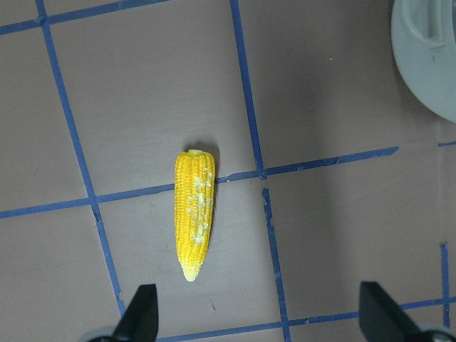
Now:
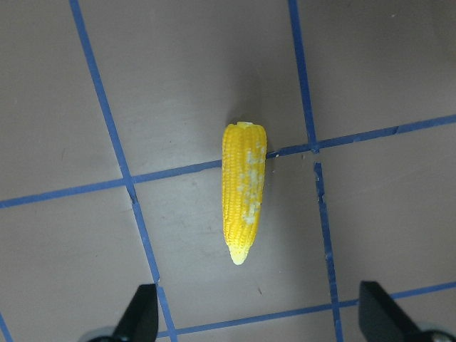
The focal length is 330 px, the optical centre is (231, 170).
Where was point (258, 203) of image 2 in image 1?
[207, 224]
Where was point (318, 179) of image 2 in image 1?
[266, 203]
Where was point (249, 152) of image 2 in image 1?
[196, 177]
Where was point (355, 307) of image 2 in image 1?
[305, 325]
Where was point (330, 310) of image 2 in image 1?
[280, 328]
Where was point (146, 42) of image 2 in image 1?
[110, 78]
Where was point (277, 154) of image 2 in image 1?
[228, 180]
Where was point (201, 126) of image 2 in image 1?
[159, 152]
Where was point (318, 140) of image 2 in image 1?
[265, 167]
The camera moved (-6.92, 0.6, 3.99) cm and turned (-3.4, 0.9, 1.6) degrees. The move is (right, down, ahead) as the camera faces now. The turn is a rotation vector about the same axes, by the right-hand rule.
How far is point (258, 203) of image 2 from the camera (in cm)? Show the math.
Same point in image 1: (207, 224)
Lens distortion: small
Without the rotation = (207, 224) rotated by (3.4, -0.9, -1.6) degrees = (203, 205)
Shift in x = 203 − 258 = -55 px
Pixels from centre = 203 − 231 = -28 px
Depth = (focal length × move right − pixels from centre × move ahead) / shift = (330 × (-6.92) − (-28) × 3.99) / (-55) = (-2283.6 − (-111.72)) / (-55) = -2171.88 / (-55) = 39.5 cm
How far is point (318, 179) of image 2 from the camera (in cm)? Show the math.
Same point in image 1: (266, 203)
Lens distortion: small
Without the rotation = (266, 203) rotated by (3.4, -0.9, -1.6) degrees = (261, 182)
Shift in x = 261 − 318 = -57 px
Pixels from centre = 261 − 231 = 30 px
Depth = (focal length × move right − pixels from centre × move ahead) / shift = (330 × (-6.92) − 30 × 3.99) / (-57) = (-2283.6 − 119.7) / (-57) = -2403.3 / (-57) = 42.2 cm
